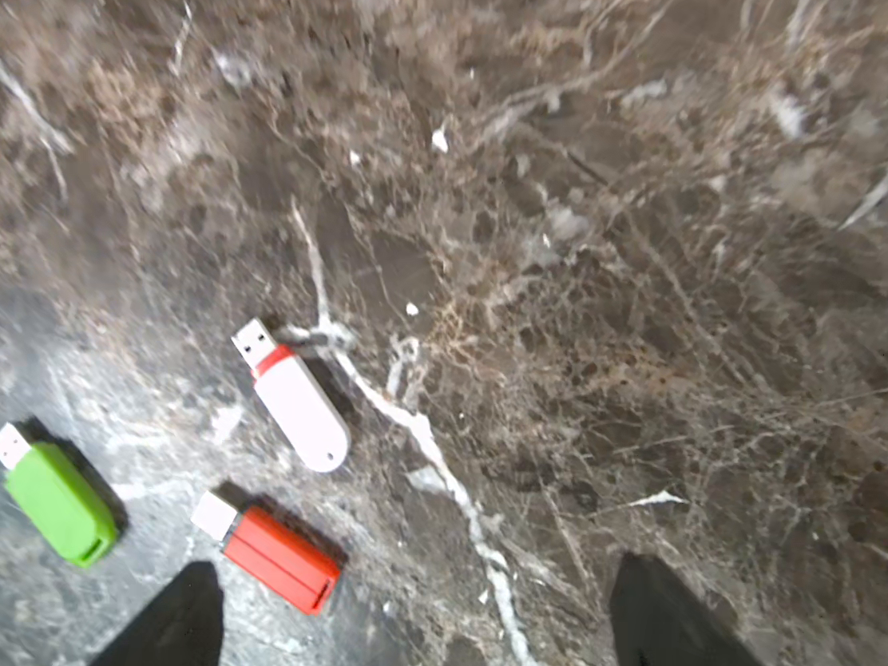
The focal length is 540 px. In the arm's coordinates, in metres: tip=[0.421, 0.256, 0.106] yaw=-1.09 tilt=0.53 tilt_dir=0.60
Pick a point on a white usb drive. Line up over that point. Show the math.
White usb drive: at (300, 398)
Going straight down, the gripper lands at: (443, 456)
Gap right in the picture ≈ -0.049 m
Gap up in the picture ≈ 0.019 m
Picture right, in the arm's axes = (cos(yaw), sin(yaw)) = (cos(-1.09), sin(-1.09)) = (0.462, -0.887)
Picture up, in the arm's axes = (-sin(yaw), cos(yaw)) = (0.887, 0.462)
Move = gap right × picture right + gap up × picture up = -0.049 × (0.462, -0.887) + 0.019 × (0.887, 0.462) = (-0.006, 0.052) m
Goal = tip + move = (0.421, 0.256) + (-0.006, 0.052) = (0.415, 0.308) m
Length of the move = √((-0.006)² + 0.052²) = 0.052 m
Lined up before moving (within 0.02 m)? 0.052 ≥ 0.02, so no
